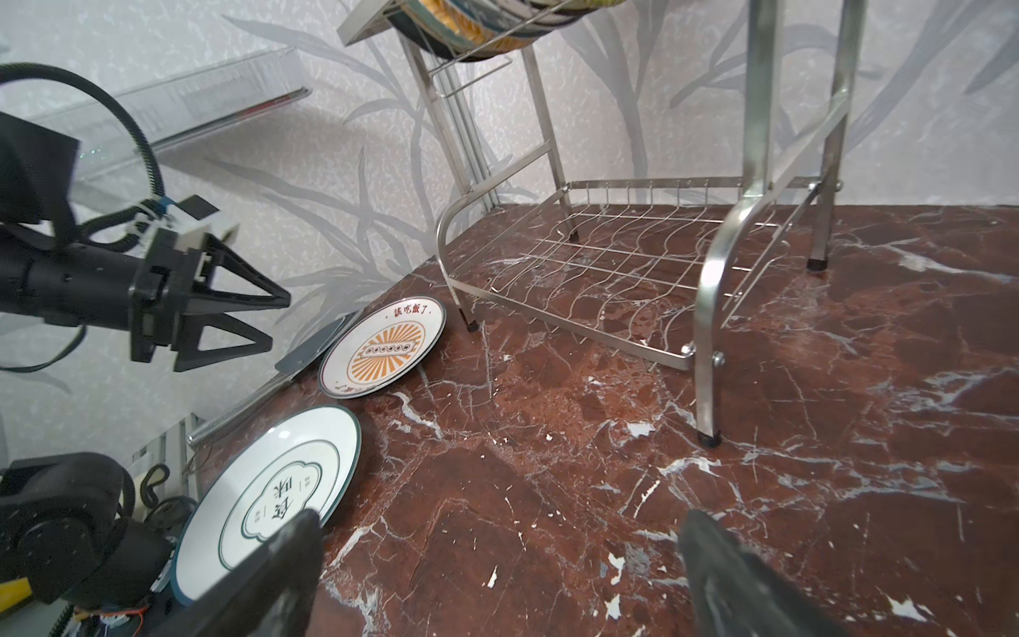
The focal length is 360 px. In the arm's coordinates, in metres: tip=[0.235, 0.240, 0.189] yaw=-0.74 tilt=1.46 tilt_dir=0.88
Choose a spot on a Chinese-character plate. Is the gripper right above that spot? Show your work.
Chinese-character plate: at (292, 474)
Spot straight below the gripper: below the image
Gap right in the image ≈ -0.305 m
Gap up in the image ≈ 0.198 m
Image right, in the arm's axes = (cos(yaw), sin(yaw)) = (cos(-0.74), sin(-0.74)) = (0.738, -0.674)
Image up, in the arm's axes = (-sin(yaw), cos(yaw)) = (0.674, 0.738)
Move = gap right · image right + gap up · image up = -0.305 · (0.738, -0.674) + 0.198 · (0.674, 0.738) = (-0.092, 0.352) m
New position = tip + move = (0.235, 0.240) + (-0.092, 0.352) = (0.143, 0.592) m
Distance to move = √((-0.092)² + 0.352²) = 0.364 m
Lined up (within 0.02 m)? 0.364 ≥ 0.02, so no
